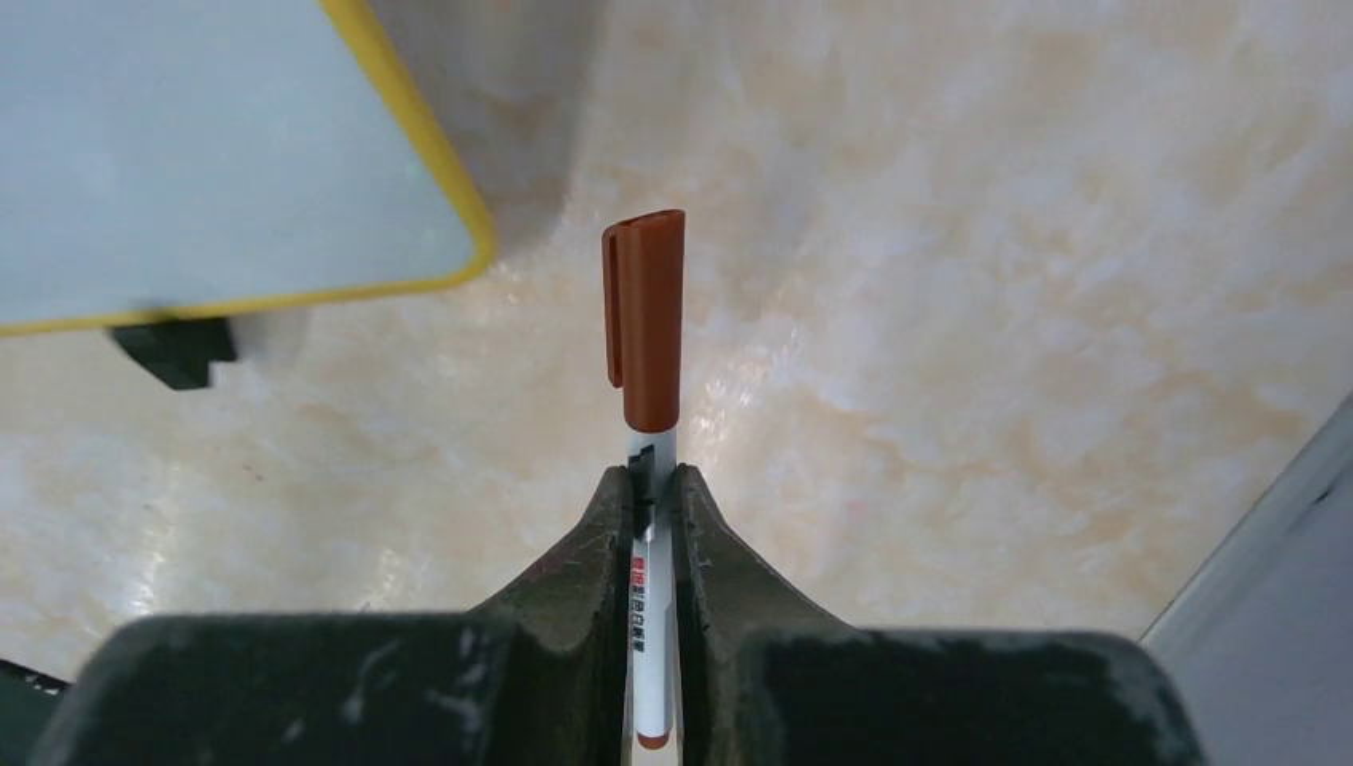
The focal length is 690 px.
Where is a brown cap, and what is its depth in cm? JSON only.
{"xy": [645, 240], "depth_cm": 11.5}
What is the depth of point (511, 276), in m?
0.231
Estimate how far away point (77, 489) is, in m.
0.267
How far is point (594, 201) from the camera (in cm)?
22.2
